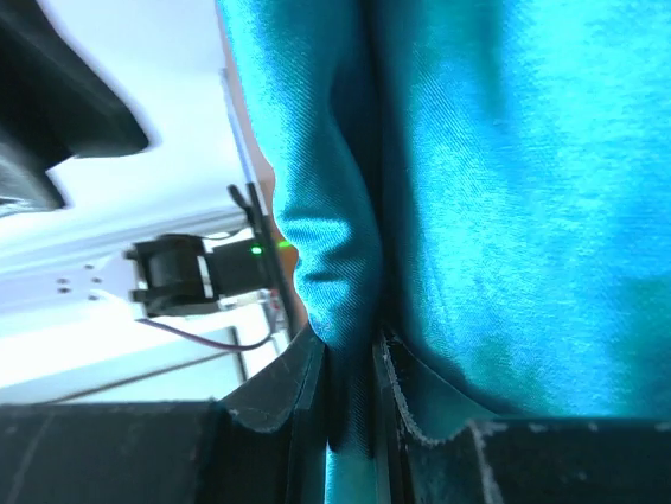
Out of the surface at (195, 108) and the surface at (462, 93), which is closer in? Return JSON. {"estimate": "surface at (462, 93)"}
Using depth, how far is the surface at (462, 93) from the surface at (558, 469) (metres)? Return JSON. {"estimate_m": 0.068}
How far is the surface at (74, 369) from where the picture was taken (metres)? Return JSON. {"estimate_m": 2.593}
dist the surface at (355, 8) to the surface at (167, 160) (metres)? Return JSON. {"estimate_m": 0.746}
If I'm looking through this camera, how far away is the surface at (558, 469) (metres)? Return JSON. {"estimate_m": 0.030}
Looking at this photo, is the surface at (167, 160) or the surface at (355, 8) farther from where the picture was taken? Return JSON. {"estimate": "surface at (167, 160)"}
